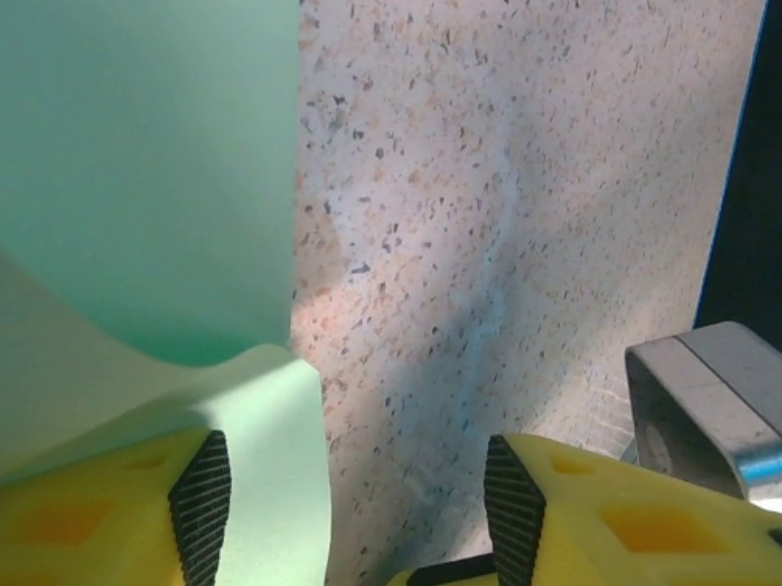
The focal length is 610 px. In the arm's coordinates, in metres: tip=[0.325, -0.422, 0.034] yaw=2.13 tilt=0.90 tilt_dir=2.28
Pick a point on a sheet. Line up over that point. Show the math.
Sheet: at (70, 98)
Spot straight below the gripper: (272, 411)
Offset right in the image ≈ -0.026 m
Offset up in the image ≈ 0.055 m
Image right, in the arm's axes = (cos(yaw), sin(yaw)) = (cos(2.13), sin(2.13)) = (-0.531, 0.848)
Image up, in the arm's axes = (-sin(yaw), cos(yaw)) = (-0.848, -0.531)
Move = offset right × image right + offset up × image up = -0.026 × (-0.531, 0.848) + 0.055 × (-0.848, -0.531) = (-0.033, -0.051) m
New position = tip + move = (0.325, -0.422) + (-0.033, -0.051) = (0.292, -0.473) m
Length of the move = √((-0.033)² + (-0.051)²) = 0.061 m
Already lined up (within 0.02 m)? 0.061 ≥ 0.02, so no
